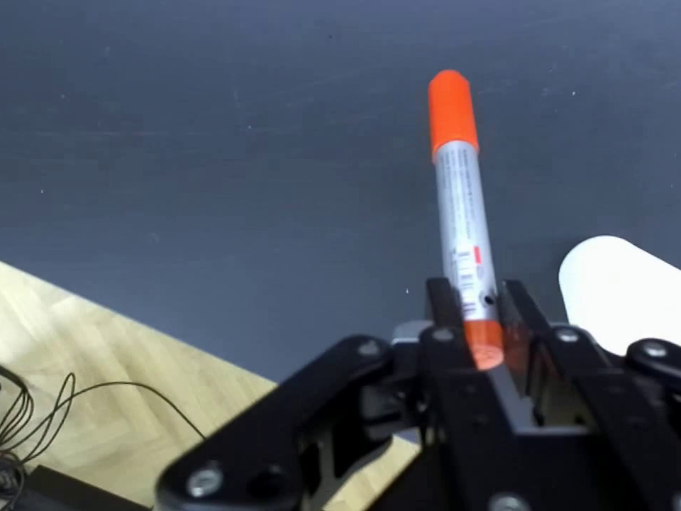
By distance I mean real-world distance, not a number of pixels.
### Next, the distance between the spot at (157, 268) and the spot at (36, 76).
About 163 mm.

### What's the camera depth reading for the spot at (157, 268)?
About 438 mm.

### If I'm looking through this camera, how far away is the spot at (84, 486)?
About 1609 mm.

